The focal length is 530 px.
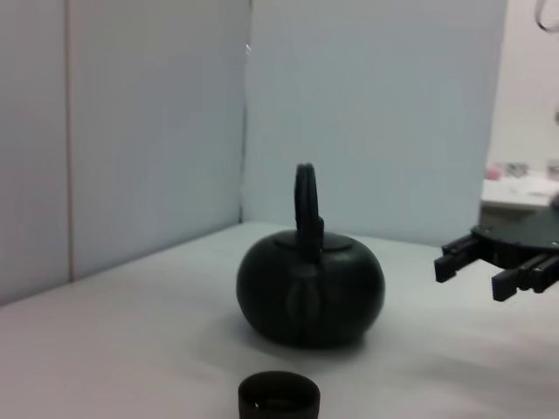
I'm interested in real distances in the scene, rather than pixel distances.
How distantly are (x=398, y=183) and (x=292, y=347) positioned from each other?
46.5cm

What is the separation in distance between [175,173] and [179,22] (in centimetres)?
20.5

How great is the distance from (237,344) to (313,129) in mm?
507

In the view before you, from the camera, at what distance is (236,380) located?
15.78 inches

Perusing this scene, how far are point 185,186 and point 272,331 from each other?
38.3 cm

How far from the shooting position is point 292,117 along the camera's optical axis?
35.46 inches

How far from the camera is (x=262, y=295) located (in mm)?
443

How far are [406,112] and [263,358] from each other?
1.726 feet

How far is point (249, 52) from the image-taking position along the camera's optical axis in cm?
91.2

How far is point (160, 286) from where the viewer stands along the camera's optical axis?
60.0 centimetres

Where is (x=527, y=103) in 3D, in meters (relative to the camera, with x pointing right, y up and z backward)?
(0.988, 0.421, -2.087)

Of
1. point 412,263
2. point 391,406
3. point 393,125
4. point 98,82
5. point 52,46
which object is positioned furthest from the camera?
point 393,125

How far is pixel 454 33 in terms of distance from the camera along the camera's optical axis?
789mm

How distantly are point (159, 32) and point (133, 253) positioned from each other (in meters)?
0.29

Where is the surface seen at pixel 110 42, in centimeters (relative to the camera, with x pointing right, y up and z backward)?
(-18.7, 19.5, -61.5)

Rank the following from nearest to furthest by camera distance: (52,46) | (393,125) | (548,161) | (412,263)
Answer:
(52,46) < (412,263) < (393,125) < (548,161)

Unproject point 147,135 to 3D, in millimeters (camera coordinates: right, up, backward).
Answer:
(-164, 99, -692)

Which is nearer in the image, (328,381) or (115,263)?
(328,381)

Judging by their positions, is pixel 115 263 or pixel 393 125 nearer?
pixel 115 263

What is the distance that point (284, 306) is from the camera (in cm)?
43.1

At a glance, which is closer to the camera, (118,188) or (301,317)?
(301,317)

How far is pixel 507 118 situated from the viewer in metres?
2.12

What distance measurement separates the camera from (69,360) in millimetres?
424
